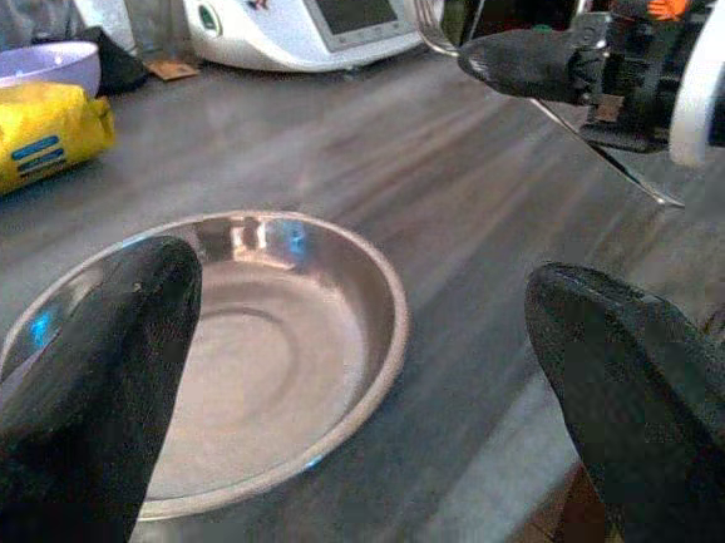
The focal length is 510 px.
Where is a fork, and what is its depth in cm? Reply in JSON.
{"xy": [419, 3], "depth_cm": 57.7}
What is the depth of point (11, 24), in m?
0.558
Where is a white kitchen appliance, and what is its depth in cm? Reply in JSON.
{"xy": [311, 6], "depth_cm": 52.1}
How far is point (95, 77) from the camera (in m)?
0.503
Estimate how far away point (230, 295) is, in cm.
23.7
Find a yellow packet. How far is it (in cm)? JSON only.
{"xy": [26, 132], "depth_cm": 34.5}
